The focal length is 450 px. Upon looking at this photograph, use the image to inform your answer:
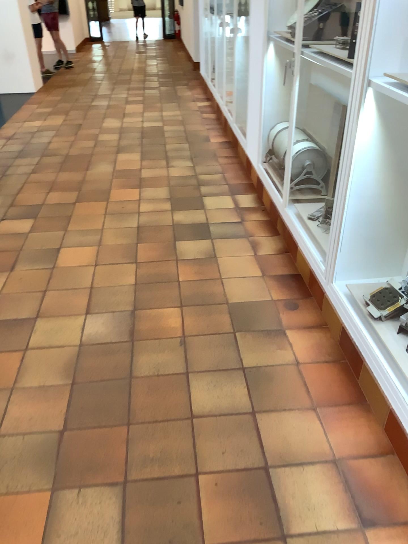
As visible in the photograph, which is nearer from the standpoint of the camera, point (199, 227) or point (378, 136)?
point (378, 136)

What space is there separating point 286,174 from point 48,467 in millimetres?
2369

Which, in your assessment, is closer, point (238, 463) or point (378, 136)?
point (238, 463)

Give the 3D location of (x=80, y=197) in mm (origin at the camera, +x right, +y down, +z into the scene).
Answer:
(-1007, -563, 3734)

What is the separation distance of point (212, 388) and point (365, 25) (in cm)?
157

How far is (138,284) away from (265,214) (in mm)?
1268

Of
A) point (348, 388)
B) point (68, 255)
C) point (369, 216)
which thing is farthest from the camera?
point (68, 255)

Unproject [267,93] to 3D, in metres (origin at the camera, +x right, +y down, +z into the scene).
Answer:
(0.51, -1.35, 3.56)

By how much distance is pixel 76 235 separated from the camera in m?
3.16

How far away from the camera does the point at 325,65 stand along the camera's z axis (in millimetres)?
2281

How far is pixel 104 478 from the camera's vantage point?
1609 millimetres

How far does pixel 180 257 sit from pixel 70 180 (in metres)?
1.71

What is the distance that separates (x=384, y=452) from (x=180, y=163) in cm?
330

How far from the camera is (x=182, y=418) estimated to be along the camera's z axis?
5.99ft

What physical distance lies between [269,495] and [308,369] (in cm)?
63

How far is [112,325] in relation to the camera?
2.33 meters

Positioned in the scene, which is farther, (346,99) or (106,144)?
(106,144)

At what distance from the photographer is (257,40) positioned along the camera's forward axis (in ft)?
11.9

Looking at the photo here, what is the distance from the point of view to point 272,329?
2.28 m

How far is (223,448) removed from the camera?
1.70 m

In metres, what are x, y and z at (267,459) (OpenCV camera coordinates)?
(0.24, 0.71, 1.66)

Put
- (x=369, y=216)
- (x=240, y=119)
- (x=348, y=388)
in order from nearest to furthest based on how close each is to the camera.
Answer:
(x=348, y=388) < (x=369, y=216) < (x=240, y=119)

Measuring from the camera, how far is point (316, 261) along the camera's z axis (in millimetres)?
2449
